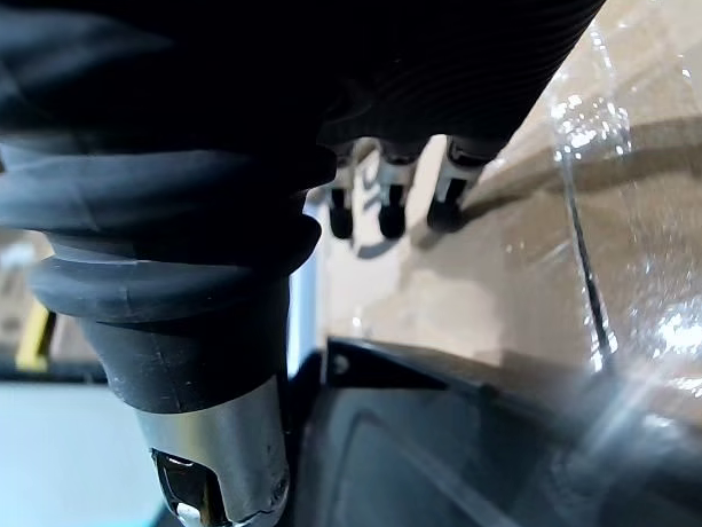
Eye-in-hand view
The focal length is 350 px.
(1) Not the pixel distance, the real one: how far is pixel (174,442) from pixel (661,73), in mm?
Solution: 178 millimetres.
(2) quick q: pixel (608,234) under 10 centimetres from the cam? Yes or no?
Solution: No.
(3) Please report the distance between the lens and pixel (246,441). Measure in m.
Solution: 0.070 metres.
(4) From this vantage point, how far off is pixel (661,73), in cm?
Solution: 11.9 centimetres.
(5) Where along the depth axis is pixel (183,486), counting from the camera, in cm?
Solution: 6.6 centimetres.
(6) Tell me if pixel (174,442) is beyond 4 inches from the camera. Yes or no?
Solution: No.
